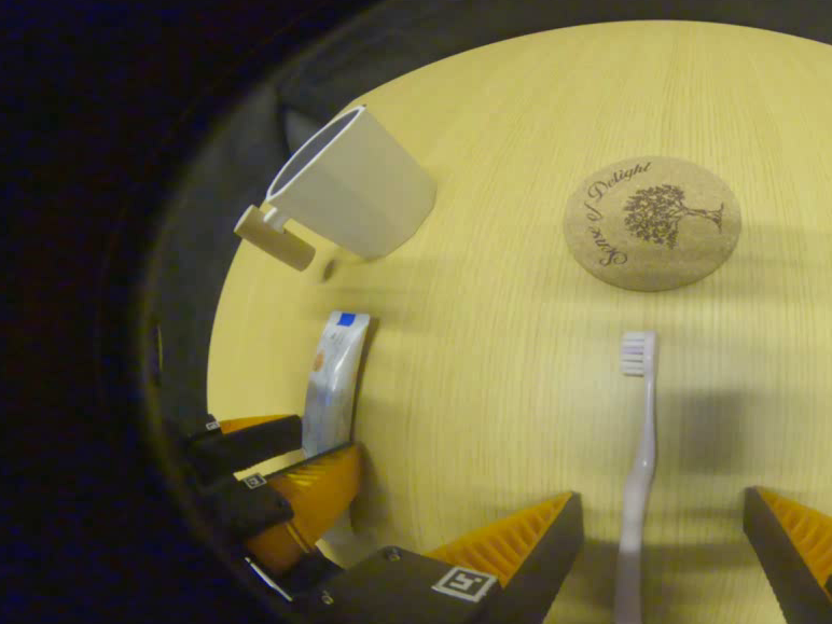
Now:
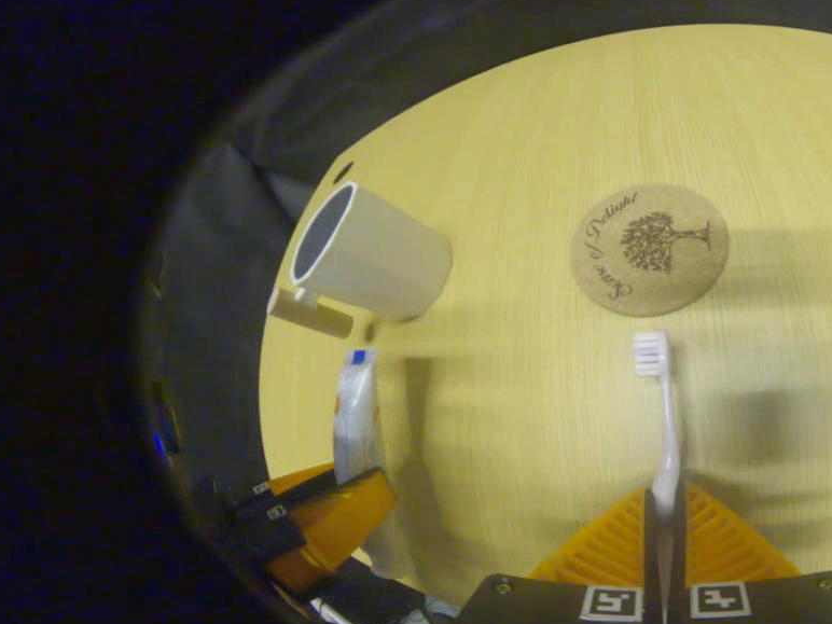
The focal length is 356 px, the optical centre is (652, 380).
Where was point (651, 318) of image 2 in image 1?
[643, 294]
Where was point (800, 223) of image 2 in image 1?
[816, 225]
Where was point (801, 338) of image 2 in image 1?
[800, 342]
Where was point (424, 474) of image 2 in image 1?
[360, 436]
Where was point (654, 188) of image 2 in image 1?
[670, 161]
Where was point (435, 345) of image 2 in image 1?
[394, 291]
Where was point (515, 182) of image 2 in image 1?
[524, 134]
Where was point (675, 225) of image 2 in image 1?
[686, 201]
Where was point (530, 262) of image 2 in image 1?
[519, 215]
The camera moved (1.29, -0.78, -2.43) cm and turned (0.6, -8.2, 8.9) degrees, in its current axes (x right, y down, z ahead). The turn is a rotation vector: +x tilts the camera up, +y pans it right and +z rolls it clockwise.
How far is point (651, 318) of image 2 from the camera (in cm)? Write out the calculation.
Same point in image 1: (643, 294)
Lens distortion: too large to triangulate
Depth ≈ 19.7 cm
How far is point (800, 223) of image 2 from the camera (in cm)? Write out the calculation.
Same point in image 1: (816, 225)
Lens distortion: too large to triangulate
Depth ≈ 18.9 cm
